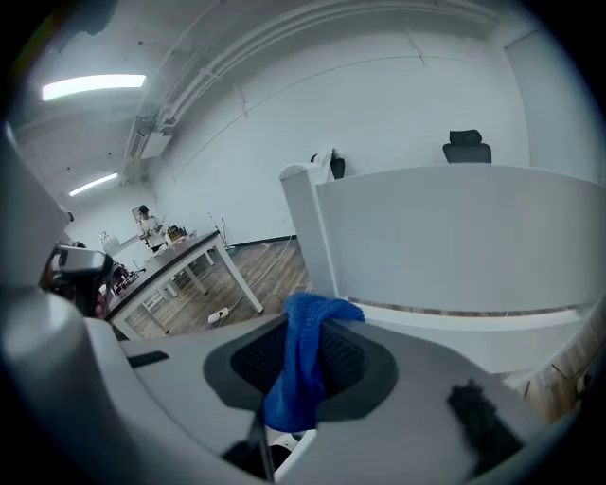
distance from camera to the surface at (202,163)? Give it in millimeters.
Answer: 2218 mm
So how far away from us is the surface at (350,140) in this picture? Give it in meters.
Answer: 1.477 m
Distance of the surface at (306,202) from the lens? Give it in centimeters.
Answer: 9.8 cm
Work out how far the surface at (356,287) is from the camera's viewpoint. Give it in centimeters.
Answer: 11.1 cm
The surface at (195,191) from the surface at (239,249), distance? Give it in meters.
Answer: 1.660 m
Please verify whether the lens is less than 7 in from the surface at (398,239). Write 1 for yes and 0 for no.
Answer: 1
